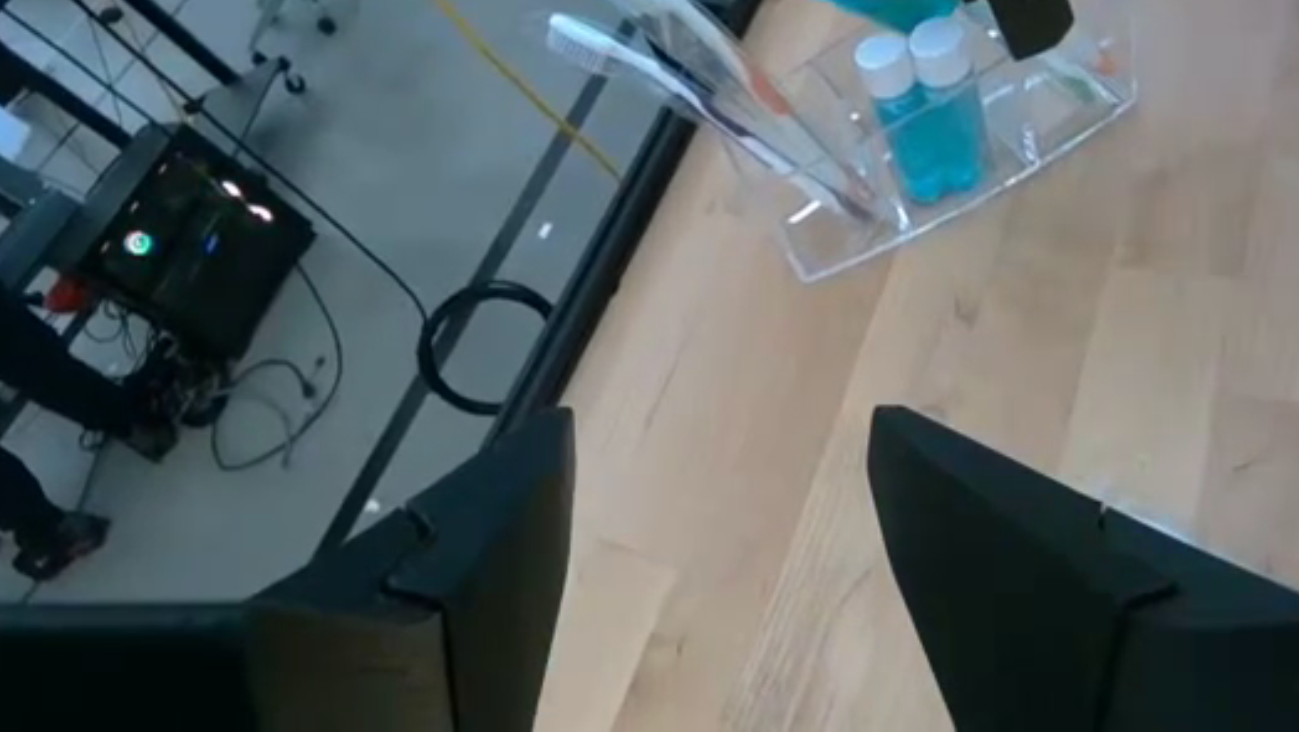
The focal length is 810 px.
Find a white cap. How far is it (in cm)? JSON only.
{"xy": [943, 60], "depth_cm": 33.8}
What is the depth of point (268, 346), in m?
2.233
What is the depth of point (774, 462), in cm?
37.3
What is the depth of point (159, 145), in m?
2.135
